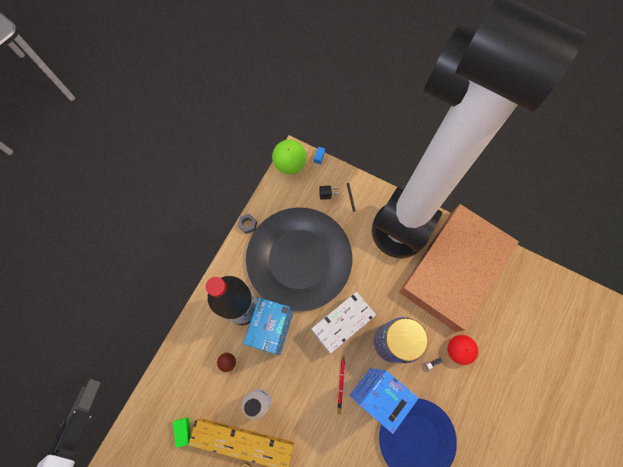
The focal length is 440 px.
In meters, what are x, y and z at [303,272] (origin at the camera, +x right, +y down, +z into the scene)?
(-0.019, 0.088, 0.995)

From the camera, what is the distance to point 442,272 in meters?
0.94

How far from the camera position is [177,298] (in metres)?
1.86

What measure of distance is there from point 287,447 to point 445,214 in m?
0.62

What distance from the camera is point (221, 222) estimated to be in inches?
76.99

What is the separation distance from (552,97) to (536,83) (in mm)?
1944

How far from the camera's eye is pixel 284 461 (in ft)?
2.80

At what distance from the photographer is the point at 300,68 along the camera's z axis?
2.18 meters

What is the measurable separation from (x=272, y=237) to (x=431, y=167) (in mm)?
426

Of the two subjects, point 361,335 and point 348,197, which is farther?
point 348,197

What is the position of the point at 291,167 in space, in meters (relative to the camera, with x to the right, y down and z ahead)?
(-0.046, -0.152, 1.010)

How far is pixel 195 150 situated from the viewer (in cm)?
205.3

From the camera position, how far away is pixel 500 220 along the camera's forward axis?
1.96m

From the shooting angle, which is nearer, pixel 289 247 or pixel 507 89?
pixel 507 89

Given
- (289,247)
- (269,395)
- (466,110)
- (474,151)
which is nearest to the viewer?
(466,110)

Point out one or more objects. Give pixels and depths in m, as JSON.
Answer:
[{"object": "nut", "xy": [245, 219], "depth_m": 1.021}, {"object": "pen", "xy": [341, 385], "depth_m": 0.923}, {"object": "box", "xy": [343, 322], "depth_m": 0.896}, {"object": "plate", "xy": [299, 258], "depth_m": 1.004}]

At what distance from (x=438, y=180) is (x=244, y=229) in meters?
0.46

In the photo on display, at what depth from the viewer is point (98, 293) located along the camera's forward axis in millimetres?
1866
